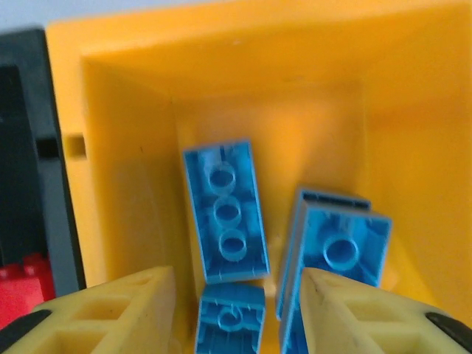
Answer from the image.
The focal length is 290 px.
[request] Should a rope on the blue brick at 340,240 be pulled rightwards to centre it in the frame?
[reply] no
[request] If a robot asked for the leftmost of the blue lego at 220,169 and the blue brick at 340,240 picked the blue lego at 220,169, did it make a mistake?
[reply] no
